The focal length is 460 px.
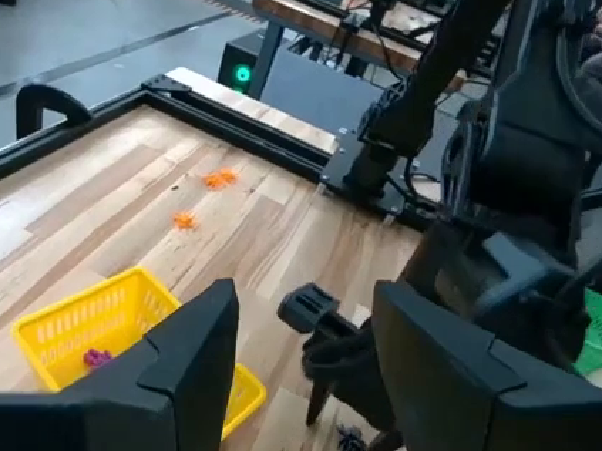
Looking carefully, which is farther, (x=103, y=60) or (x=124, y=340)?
(x=103, y=60)

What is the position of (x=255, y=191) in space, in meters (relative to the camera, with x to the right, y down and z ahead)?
(-0.063, -0.046, 0.626)

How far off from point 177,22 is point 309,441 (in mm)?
3873

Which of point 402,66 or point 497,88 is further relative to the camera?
point 402,66

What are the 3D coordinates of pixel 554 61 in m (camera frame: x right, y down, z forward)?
(0.160, -0.104, 0.302)

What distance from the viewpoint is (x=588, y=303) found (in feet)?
1.99

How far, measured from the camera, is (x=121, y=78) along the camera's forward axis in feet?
8.61

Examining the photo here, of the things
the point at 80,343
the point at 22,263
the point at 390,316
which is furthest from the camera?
the point at 22,263

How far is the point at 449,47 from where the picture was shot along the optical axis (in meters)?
0.51

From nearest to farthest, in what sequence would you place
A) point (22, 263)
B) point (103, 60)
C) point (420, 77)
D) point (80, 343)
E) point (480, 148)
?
point (480, 148) < point (80, 343) < point (22, 263) < point (420, 77) < point (103, 60)

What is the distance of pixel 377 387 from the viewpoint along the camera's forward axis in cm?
30.0

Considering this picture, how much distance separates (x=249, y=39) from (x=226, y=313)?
92.50 inches

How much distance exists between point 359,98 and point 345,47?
7.68 inches

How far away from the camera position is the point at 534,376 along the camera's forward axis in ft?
0.22

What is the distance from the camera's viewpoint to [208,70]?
3114 mm

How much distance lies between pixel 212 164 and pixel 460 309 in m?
0.47

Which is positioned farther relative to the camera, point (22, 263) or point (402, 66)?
point (402, 66)

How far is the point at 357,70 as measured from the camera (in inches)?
67.64

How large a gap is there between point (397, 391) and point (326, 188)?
598mm

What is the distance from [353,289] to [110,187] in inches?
12.23

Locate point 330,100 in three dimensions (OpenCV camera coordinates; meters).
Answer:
(0.102, -0.437, 1.619)

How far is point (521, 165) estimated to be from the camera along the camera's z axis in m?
0.28

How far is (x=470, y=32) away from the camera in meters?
0.48
